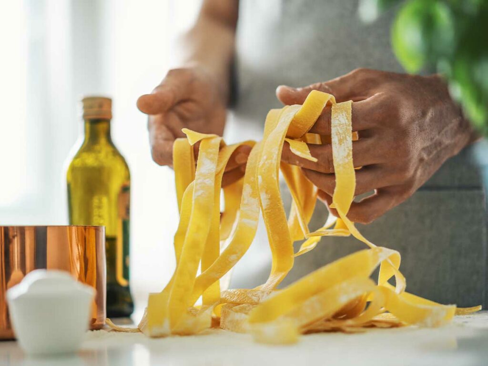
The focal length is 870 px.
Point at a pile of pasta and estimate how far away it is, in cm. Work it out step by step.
Location: (239, 225)
Opposite edges: (177, 190), (438, 325)
Span in pixels = √((438 − 177)² + (325 − 190)²) = 294 px
True span ≈ 26.8 cm
Depth = focal length × true span / span in pixels = 870 × 26.8 / 294 = 79.3 cm
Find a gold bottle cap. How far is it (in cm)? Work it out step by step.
Location: (97, 107)
Opposite edges: (83, 106), (111, 109)
Span in pixels = √((111 − 83)² + (109 − 106)²) = 28 px
True span ≈ 3.3 cm
Depth = focal length × true span / span in pixels = 870 × 3.3 / 28 = 102.5 cm
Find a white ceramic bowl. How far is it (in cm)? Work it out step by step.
Location: (49, 311)
Opposite edges: (45, 353), (55, 270)
Span in pixels = √((55 − 45)² + (353 − 270)²) = 84 px
True span ≈ 6.4 cm
Depth = focal length × true span / span in pixels = 870 × 6.4 / 84 = 66.3 cm
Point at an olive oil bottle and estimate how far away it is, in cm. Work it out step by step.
Location: (103, 198)
Opposite edges: (89, 96), (121, 315)
Span in pixels = √((121 − 89)² + (315 − 96)²) = 221 px
True span ≈ 25.6 cm
Depth = focal length × true span / span in pixels = 870 × 25.6 / 221 = 100.8 cm
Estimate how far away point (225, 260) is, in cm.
78.5
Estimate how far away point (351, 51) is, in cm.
114.1
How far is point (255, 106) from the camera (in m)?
1.226
